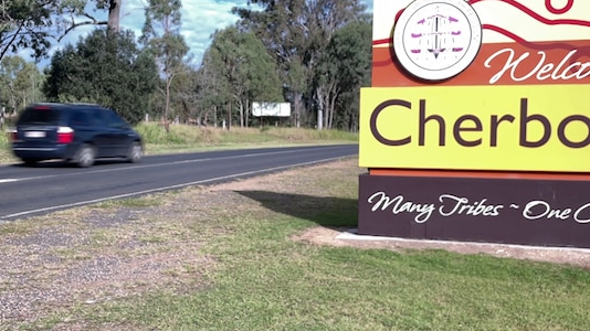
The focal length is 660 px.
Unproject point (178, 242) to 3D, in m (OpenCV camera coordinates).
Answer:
(-1.33, 0.88, 7.41)

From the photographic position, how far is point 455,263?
259 inches

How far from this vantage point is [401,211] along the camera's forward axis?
25.8 ft

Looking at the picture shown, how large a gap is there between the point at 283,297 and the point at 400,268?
1.55 metres

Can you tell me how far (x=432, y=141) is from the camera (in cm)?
777

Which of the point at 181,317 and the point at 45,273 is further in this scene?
the point at 45,273

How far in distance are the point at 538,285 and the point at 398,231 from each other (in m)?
2.25

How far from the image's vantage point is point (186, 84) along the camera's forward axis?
5785cm

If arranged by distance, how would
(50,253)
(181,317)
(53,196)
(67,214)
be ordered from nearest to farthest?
(181,317) < (50,253) < (67,214) < (53,196)

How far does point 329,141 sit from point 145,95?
2397cm

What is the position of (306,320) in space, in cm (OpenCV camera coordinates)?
(8, 109, 460)

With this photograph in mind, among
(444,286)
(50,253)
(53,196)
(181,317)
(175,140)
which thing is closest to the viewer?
(181,317)

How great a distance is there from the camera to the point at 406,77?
7.88 metres

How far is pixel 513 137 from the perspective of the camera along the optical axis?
7.56m

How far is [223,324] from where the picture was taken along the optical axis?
447cm

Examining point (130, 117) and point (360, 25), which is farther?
point (360, 25)

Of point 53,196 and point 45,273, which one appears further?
point 53,196

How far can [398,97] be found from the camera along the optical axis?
787 cm

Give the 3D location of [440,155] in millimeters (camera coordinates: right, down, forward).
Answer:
(1690, -120, 7760)

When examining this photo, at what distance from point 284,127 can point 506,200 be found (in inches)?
2266

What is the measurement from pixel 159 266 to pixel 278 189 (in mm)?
7644

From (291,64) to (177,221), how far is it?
63.0m

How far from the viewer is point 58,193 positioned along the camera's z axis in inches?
473
